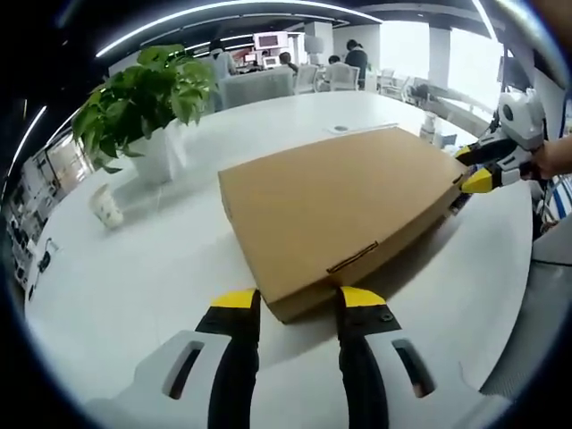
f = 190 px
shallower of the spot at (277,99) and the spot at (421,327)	The spot at (421,327).
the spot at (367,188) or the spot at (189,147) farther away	The spot at (189,147).
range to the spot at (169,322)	0.153 meters.
